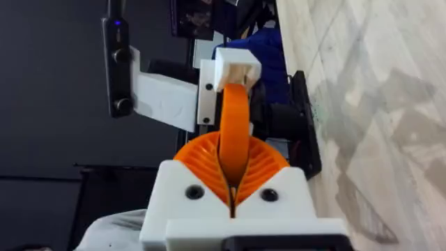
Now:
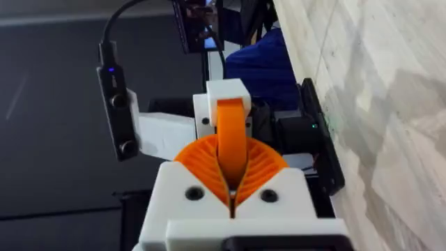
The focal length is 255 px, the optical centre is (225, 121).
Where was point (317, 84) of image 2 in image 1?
[309, 76]
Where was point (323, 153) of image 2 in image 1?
[304, 140]
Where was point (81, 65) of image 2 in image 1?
[59, 26]
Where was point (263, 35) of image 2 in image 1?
[254, 32]
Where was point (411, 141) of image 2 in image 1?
[393, 132]
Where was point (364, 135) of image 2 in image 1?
[349, 126]
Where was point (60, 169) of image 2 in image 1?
[20, 131]
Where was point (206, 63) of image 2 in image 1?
[192, 50]
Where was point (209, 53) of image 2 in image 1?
[196, 40]
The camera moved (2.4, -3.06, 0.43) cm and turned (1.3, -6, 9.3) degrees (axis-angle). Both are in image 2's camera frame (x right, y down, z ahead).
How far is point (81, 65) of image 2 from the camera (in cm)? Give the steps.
In image 1: (59, 26)
Lens distortion: small
With the camera's turn undone = (59, 26) rotated by (-1.3, 6, -9.3) degrees = (84, 62)
Shift in x = 84 - 81 = 3 px, too small to triangulate
Depth ~ 241.4 cm
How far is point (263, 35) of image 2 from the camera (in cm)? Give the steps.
In image 1: (254, 32)
Lens distortion: small
With the camera's turn undone = (254, 32) rotated by (-1.3, 6, -9.3) degrees = (266, 31)
Shift in y = 31 - 35 = -4 px, too small to triangulate
Depth ~ 162.4 cm
